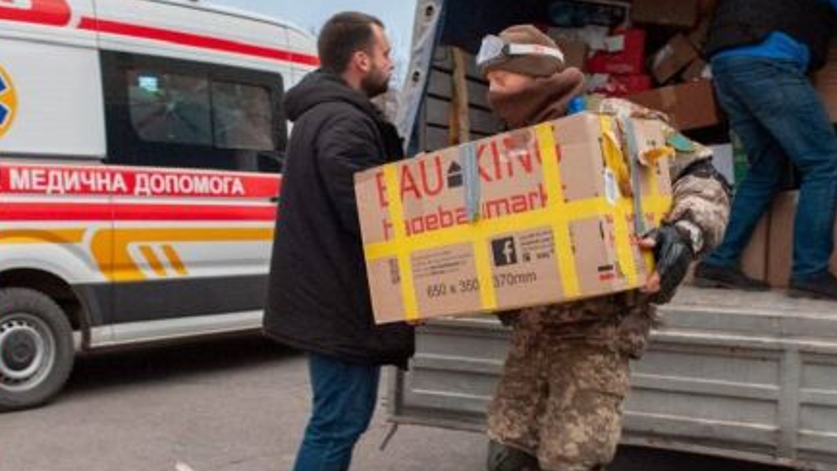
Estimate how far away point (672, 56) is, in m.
5.645
